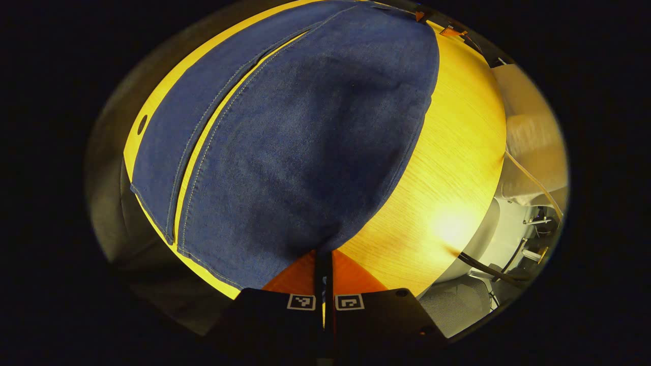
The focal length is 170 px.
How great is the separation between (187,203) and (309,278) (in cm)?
14.9

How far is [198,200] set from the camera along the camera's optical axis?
0.12 meters

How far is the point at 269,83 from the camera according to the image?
0.11 m

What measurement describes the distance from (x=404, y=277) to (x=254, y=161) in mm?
177

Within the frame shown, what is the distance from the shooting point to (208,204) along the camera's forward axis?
12.4cm

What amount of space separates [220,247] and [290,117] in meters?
0.15

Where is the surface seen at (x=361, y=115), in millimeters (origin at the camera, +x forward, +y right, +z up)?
(109, 27, 60)

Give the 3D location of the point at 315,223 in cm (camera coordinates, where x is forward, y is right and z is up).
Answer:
(11.7, -0.7, -3.1)

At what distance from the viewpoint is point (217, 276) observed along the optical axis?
0.414ft

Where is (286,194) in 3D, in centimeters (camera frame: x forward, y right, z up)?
(11.7, -2.9, -0.7)

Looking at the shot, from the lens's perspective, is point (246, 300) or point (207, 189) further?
point (207, 189)

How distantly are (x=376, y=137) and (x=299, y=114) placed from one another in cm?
6.1

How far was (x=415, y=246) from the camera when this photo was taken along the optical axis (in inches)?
4.57

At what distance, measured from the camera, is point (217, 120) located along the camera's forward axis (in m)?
0.12

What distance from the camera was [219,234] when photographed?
12.3 centimetres

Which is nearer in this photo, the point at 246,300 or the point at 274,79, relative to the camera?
the point at 246,300

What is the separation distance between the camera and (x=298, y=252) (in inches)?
4.69

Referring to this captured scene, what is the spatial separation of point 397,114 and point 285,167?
3.88 inches

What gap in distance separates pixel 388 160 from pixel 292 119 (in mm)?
80

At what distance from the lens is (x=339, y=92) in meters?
0.11

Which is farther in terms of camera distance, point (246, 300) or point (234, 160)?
point (234, 160)
